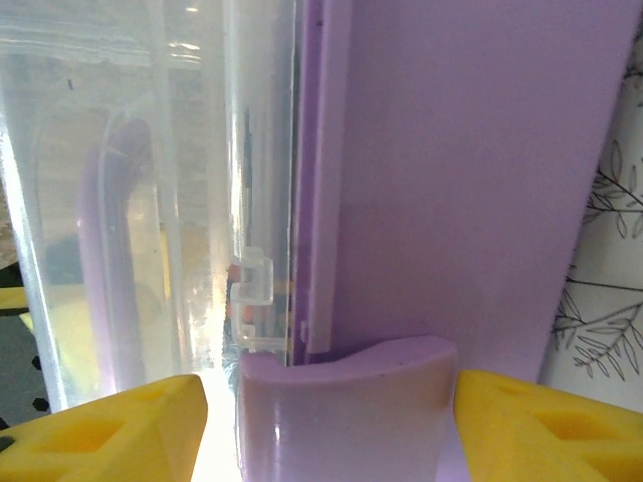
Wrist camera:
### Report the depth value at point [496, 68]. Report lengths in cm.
8.2cm

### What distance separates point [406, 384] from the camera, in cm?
8.6cm

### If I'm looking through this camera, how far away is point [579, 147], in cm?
9.4cm

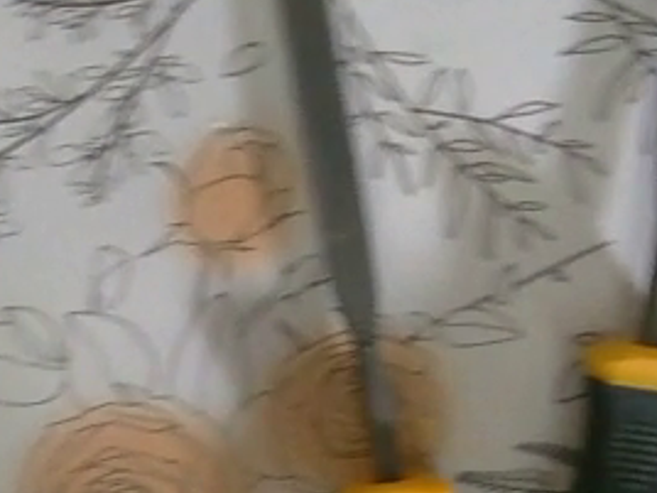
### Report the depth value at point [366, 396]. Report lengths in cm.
15.0cm

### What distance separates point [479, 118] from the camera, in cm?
14.8cm

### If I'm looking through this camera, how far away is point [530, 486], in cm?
15.2cm

